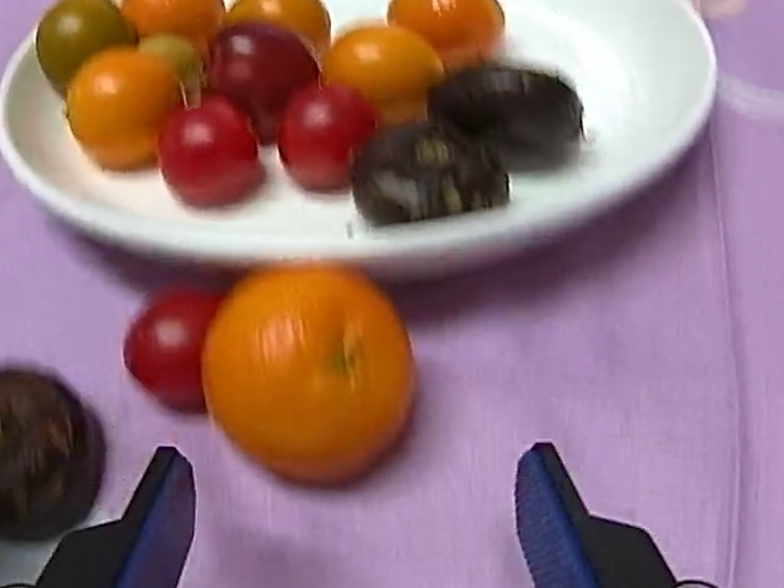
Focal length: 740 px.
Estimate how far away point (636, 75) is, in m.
0.245
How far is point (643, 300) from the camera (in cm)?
18.9
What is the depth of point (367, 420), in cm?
14.5
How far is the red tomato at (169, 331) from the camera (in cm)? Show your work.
Real size ≈ 2.8 cm
Endpoints: (160, 404), (175, 290)
Apparent size = √((175 - 160)² + (404 - 290)²) = 115 px
Distance = focal length × real size / apparent size = 740 × 2.8 / 115 = 18.0 cm
